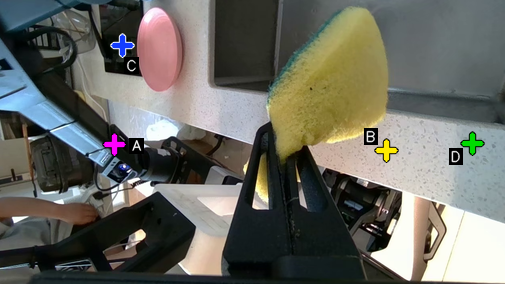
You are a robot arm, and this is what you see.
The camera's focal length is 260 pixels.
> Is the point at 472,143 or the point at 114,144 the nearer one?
point at 472,143
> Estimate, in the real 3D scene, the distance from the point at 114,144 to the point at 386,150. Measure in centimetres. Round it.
50
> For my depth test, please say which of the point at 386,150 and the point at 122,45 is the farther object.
point at 122,45
